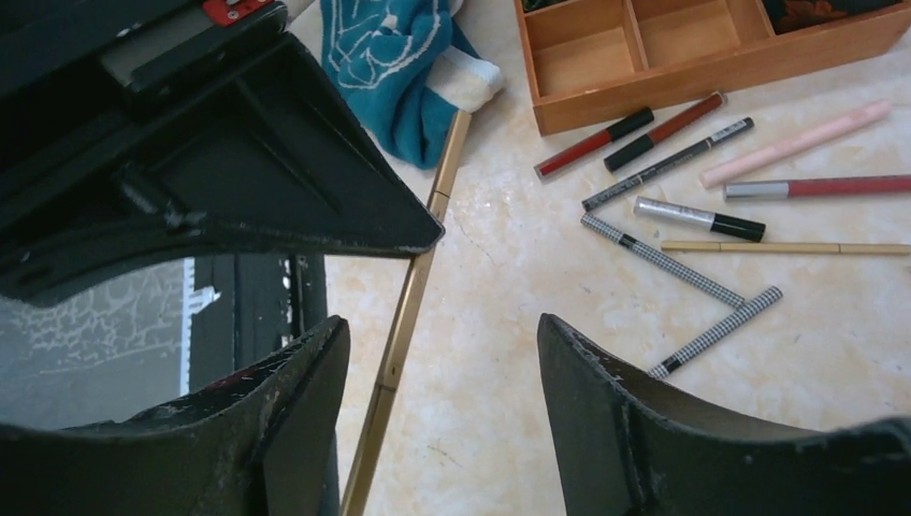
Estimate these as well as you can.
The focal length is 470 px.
Query: When the wooden compartment organizer at (624, 56) is moved to the slim gold pencil at (419, 268), does it go right or left in the photo?
Result: Left.
Query: Starting from the wooden compartment organizer at (624, 56), which way in the image do you go to reach the slim gold pencil at (419, 268): up or down?
Result: Down.
Query: Say the robot moves its gripper 20 inches forward in the direction it's pointing. Would the fingertips end up short of where they'd be level with the wooden compartment organizer at (624, 56)? Yes or no?
Result: No.
